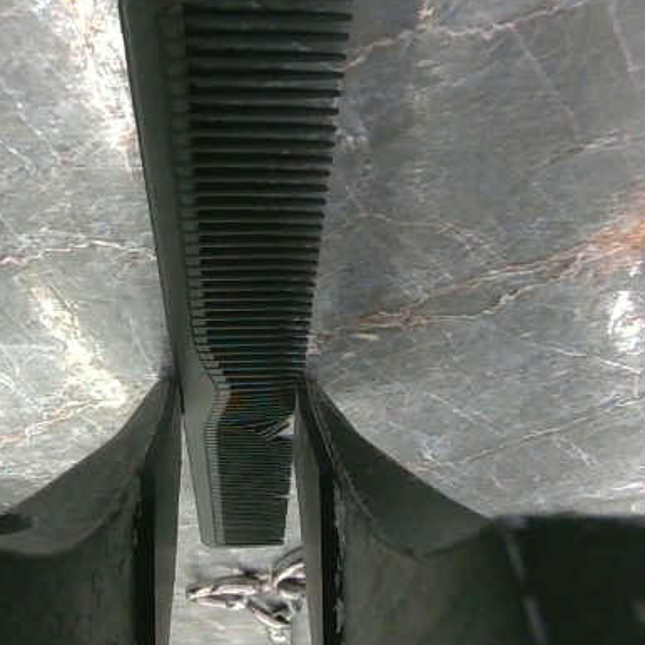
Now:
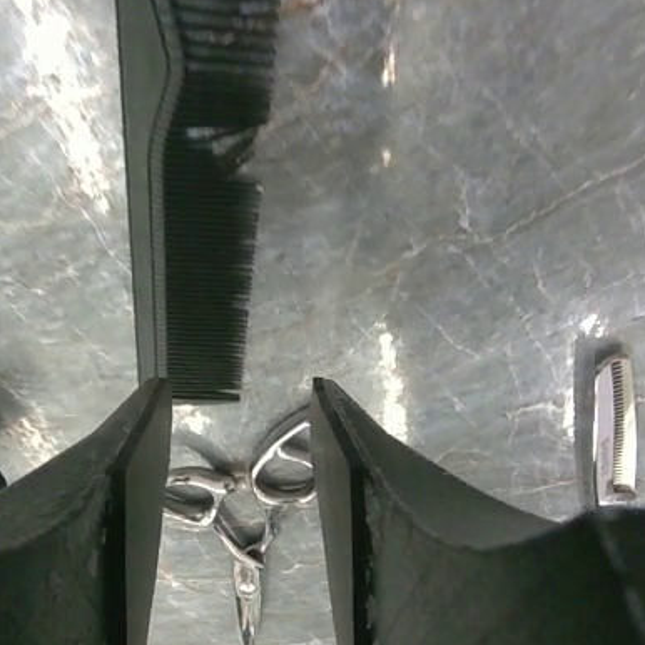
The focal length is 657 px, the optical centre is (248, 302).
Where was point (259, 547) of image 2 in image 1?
[285, 615]
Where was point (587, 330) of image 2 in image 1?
[542, 504]
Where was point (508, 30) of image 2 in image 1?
[445, 368]
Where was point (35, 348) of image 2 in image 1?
hidden
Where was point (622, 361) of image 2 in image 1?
hidden
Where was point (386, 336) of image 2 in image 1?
hidden
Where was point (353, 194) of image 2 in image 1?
hidden
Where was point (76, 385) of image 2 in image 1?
hidden
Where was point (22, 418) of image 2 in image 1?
hidden
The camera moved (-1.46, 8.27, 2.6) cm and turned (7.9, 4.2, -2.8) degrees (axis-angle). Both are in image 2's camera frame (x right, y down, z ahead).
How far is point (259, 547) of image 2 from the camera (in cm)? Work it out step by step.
Match in image 1: (285, 615)
Lens distortion: small
Without the rotation = (285, 615) rotated by (-7.9, -4.2, 2.8) degrees = (219, 735)
Parallax in y = 735 - 547 = 188 px
Pixels from centre = 735 - 302 = 433 px
Depth = (focal length * move down - pixels from centre * move ahead) / parallax = (657 * 8.27 - 433 * 2.6) / 188 = (5433.39 - 1125.8) / 188 = 4307.59 / 188 = 22.9 cm
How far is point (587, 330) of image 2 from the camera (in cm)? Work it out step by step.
Match in image 1: (542, 504)
Lens distortion: small
Without the rotation = (542, 504) rotated by (-7.9, -4.2, 2.8) degrees = (488, 614)
Parallax in y = 614 - 330 = 284 px
Pixels from centre = 614 - 302 = 312 px
Depth = (focal length * move down - pixels from centre * move ahead) / parallax = (657 * 8.27 - 312 * 2.6) / 284 = (5433.39 - 811.2) / 284 = 4622.19 / 284 = 16.3 cm
